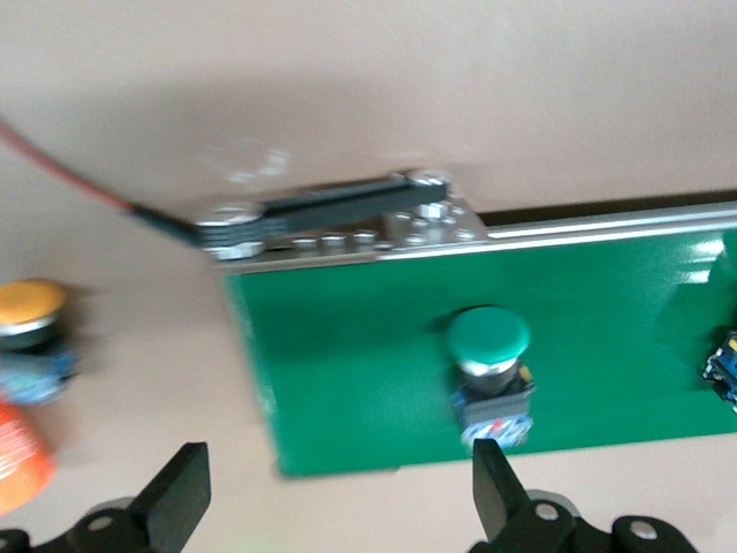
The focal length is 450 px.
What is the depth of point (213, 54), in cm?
22.8
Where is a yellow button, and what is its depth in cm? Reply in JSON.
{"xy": [27, 300], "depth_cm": 27.0}
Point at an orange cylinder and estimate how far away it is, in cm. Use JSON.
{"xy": [27, 463], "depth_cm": 32.6}
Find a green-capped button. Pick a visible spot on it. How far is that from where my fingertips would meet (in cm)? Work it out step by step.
Where the fingertips would meet: pixel (344, 450), depth ≈ 16.4 cm
Green-capped button: pixel (485, 334), depth ≈ 22.7 cm
Forward = object depth - fingertip depth = 22.7 - 16.4 = 6.3 cm
Right of the fingertips ≈ 6.8 cm
Down from the fingertips ≈ -3.5 cm
Distance = sqrt(forward^2 + right^2 + down^2) = sqrt(6.3^2 + 6.8^2 + (-3.5)^2) = 9.9 cm
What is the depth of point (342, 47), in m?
0.230
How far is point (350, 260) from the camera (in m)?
0.213
